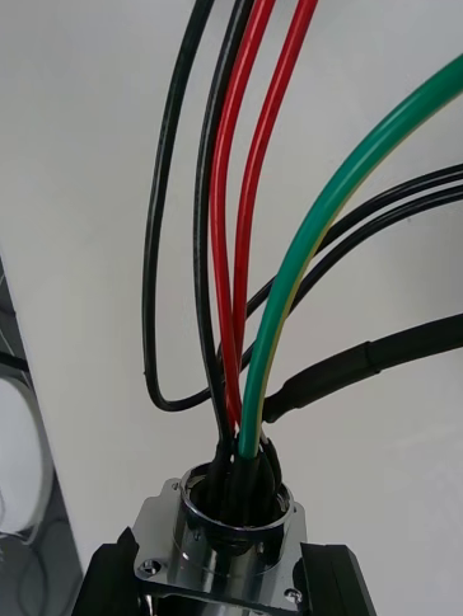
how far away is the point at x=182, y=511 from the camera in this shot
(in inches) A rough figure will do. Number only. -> 4
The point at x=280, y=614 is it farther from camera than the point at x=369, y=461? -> no
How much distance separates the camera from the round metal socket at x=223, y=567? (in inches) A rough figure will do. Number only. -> 4
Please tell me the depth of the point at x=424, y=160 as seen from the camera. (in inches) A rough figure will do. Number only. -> 9
